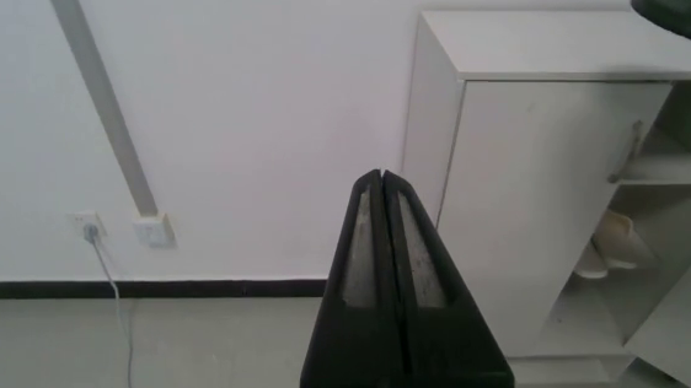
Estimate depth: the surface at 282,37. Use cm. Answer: 66.9 cm
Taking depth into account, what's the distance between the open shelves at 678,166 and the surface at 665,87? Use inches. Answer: 11.4 in
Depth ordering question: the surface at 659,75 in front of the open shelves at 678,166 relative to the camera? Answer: Yes
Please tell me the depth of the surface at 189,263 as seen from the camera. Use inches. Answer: 39.7 in
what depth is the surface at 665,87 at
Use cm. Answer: 44.4 cm
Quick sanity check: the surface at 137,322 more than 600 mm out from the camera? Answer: Yes
